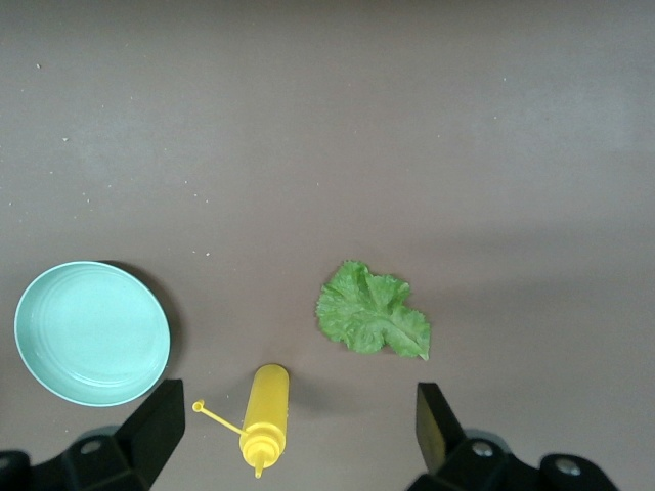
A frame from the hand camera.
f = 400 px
[request] Which direction, left or right, do you sweep the leaf to get it farther from the gripper, as the camera sees it?
[reply] right
[request] If the photo is trimmed a little at a time from the top, which of the leaf or the yellow squeeze bottle seen at <262, 442> gets cut off first?
[reply] the leaf
[request] Which way should a wrist camera swing, left or right, to re-center its view from the leaf to the yellow squeeze bottle seen at <262, 442>?
[reply] left
